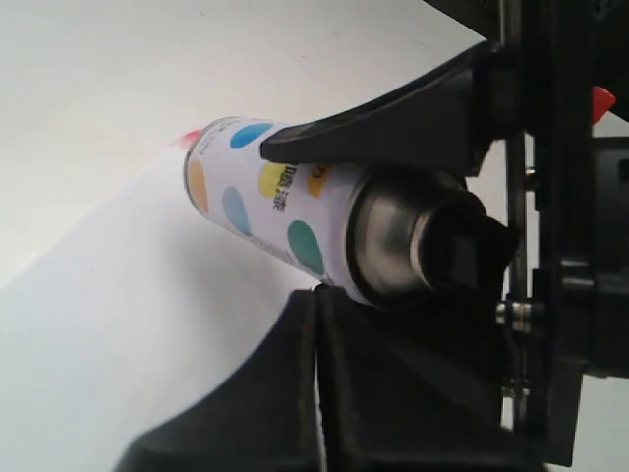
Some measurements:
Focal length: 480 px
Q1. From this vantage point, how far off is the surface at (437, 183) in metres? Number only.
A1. 0.142

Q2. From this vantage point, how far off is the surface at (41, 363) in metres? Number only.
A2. 0.213

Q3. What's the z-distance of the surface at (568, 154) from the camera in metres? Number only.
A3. 0.114

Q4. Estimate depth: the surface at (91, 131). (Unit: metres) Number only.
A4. 0.307

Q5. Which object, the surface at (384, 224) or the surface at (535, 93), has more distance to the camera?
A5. surface at (384, 224)

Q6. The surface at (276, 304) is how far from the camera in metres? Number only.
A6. 0.274

